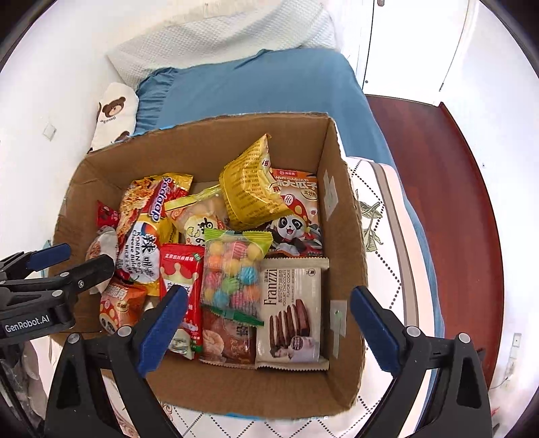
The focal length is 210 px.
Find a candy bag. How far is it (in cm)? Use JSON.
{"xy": [251, 192], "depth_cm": 19.0}
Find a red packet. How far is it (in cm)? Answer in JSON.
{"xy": [107, 216], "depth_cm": 22.9}
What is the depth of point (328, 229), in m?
0.210
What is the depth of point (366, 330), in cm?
8.6
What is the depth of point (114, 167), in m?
0.227
